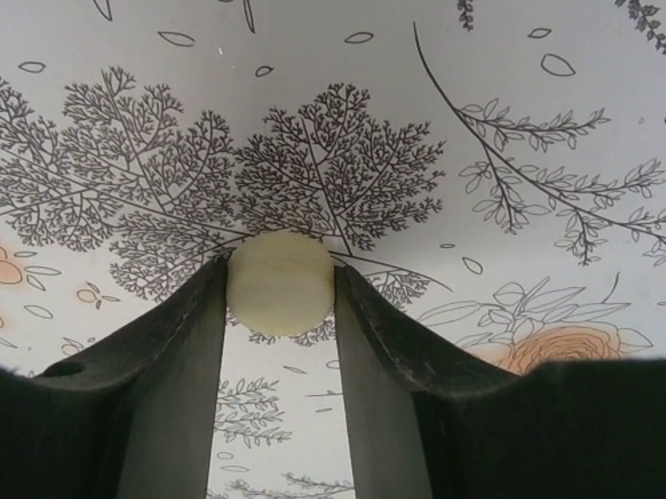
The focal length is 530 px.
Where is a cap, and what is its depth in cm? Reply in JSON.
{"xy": [280, 284], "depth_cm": 13.6}
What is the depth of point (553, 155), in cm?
12.7
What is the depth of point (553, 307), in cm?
15.9
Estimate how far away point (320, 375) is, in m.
0.180
